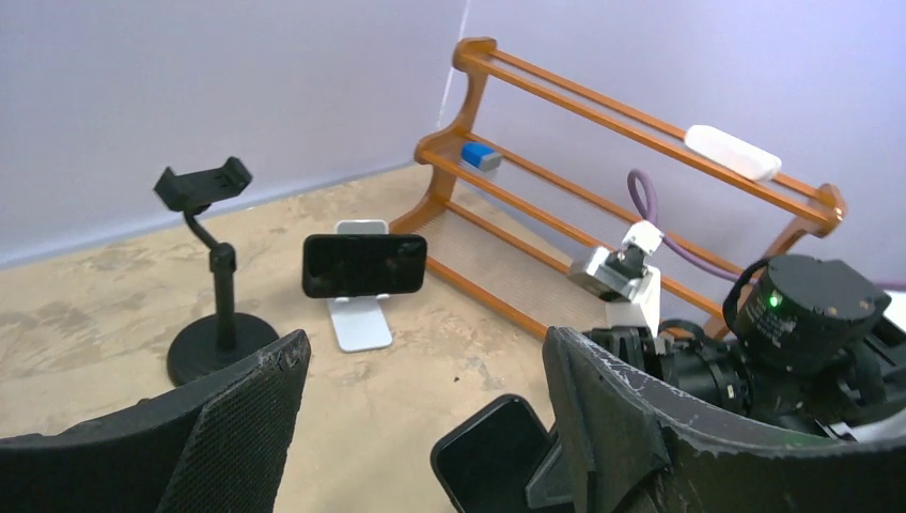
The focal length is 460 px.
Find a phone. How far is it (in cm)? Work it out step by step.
Pixel: (357, 266)
Edges: (302, 266), (424, 266)
Size in pixels = 424 - 302 = 122 px
Physical size ≈ 14.7 cm
Distance from the camera = focal length * physical size / size in pixels = 460 * 14.7 / 122 = 55.4 cm
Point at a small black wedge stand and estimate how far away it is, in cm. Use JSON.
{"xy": [228, 333], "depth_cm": 46.9}
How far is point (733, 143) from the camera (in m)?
0.525
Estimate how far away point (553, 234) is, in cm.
86.7
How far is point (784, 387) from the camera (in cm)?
28.4
